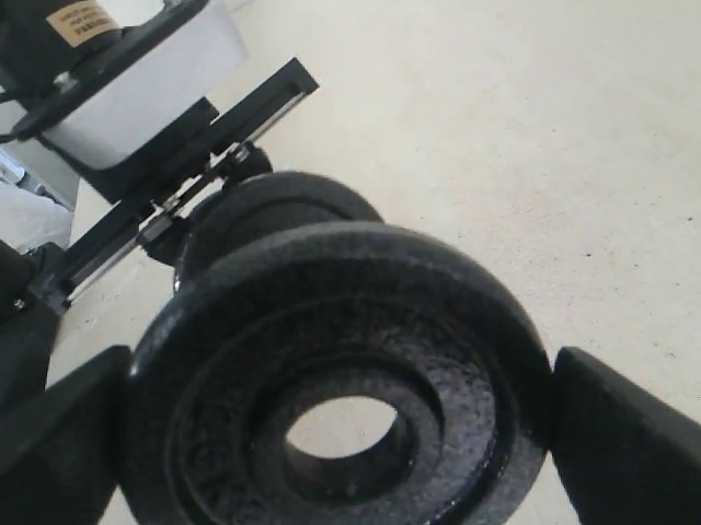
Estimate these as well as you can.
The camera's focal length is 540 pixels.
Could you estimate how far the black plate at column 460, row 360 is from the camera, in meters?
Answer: It's roughly 0.107 m from the lens.
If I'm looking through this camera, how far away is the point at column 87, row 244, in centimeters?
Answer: It's roughly 22.9 cm from the lens.
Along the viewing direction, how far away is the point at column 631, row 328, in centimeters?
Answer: I'd say 29.0 cm.
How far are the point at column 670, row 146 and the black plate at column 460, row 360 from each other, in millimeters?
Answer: ~324 mm
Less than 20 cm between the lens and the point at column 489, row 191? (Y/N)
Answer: N
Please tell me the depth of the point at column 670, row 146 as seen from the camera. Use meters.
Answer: The point at column 670, row 146 sits about 0.357 m away.
